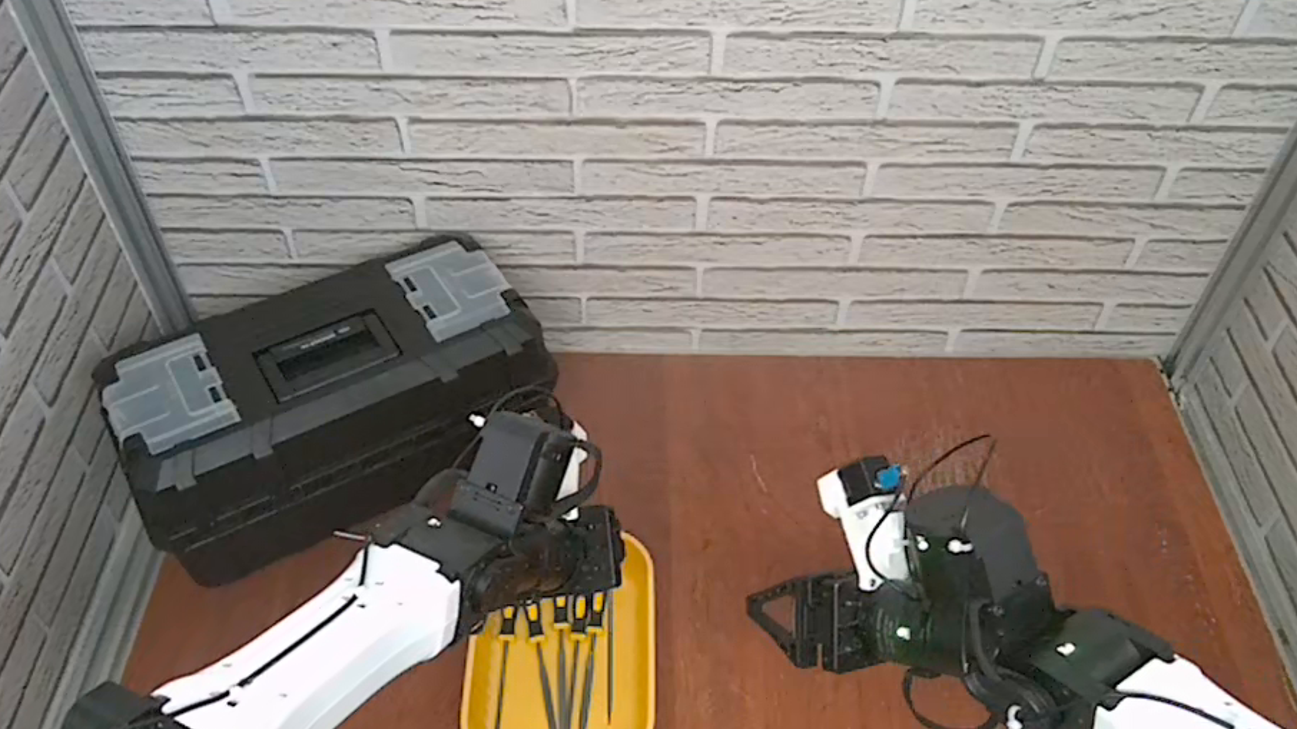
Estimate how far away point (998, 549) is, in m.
0.612
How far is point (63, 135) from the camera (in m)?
1.000
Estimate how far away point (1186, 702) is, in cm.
53.3
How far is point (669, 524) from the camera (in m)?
1.086
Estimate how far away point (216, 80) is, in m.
1.001
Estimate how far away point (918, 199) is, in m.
1.114
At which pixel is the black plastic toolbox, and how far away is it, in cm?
(241, 433), 93.3 cm
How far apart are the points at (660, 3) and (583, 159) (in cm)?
18.5
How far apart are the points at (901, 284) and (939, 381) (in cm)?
12.4
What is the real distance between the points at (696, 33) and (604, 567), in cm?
51.8
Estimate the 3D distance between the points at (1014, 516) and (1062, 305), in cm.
68.3
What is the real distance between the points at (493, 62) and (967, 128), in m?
0.474
